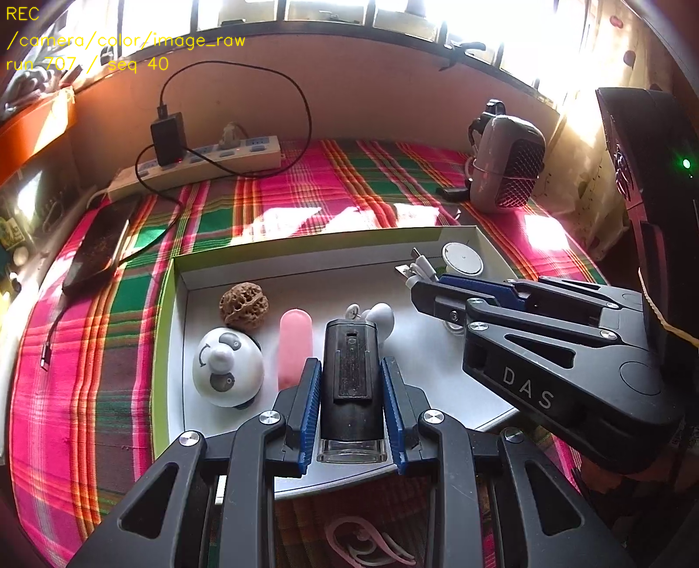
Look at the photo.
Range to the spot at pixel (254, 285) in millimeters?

158 mm

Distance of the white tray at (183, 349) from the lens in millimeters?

147 mm

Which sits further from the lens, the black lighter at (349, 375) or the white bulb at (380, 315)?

the white bulb

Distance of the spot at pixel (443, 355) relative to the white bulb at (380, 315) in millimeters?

55 mm

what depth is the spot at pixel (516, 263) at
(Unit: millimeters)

250 mm

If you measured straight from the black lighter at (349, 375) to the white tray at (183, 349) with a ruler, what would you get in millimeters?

114 mm

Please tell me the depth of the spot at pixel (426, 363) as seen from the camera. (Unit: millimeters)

165 mm

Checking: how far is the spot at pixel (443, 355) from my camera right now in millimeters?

170 mm

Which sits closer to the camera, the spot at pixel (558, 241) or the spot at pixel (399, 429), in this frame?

the spot at pixel (399, 429)

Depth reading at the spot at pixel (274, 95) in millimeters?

328 mm

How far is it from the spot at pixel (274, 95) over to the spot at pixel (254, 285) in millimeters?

364 mm

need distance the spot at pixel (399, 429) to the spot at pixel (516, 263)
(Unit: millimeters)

254 mm

